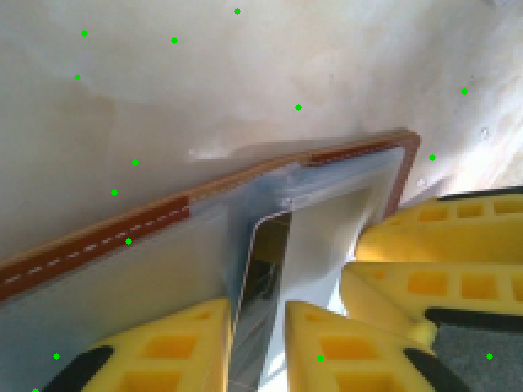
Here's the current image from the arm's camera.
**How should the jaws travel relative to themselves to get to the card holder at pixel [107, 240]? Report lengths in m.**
Left 0.032 meters, up 0.034 meters, back 0.012 meters

